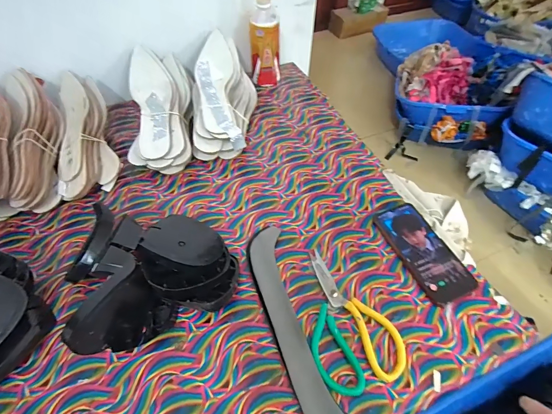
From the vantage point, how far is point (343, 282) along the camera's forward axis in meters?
0.455

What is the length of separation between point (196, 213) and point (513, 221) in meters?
1.385

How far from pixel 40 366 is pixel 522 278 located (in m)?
1.550

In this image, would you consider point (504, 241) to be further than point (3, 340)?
Yes

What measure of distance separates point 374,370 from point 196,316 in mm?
237

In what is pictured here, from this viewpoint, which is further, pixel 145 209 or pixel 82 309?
pixel 145 209

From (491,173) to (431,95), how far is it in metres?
0.486

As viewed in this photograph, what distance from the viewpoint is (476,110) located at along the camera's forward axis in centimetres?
143.6

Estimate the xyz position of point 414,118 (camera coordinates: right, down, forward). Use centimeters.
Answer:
(68.7, -44.1, 155.9)

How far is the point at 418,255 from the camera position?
469 millimetres

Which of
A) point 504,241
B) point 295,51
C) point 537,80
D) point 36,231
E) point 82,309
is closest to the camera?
point 82,309

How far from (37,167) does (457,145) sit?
1.649 meters

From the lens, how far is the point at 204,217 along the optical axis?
0.517 m

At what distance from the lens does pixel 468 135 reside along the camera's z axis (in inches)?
58.30

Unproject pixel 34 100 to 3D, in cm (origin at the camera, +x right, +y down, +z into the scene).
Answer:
(-43.8, -19.3, 55.7)

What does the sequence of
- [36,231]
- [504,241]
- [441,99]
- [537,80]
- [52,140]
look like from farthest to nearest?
[441,99]
[504,241]
[537,80]
[52,140]
[36,231]

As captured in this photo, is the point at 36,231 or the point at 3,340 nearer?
the point at 3,340

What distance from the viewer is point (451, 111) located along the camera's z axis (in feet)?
4.797

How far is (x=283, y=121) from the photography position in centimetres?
68.8

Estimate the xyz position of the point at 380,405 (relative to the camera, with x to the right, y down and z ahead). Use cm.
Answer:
(12.0, 22.8, 36.2)

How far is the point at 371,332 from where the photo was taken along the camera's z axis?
41.6 centimetres

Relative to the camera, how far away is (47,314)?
41.4 cm

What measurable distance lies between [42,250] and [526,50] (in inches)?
90.37
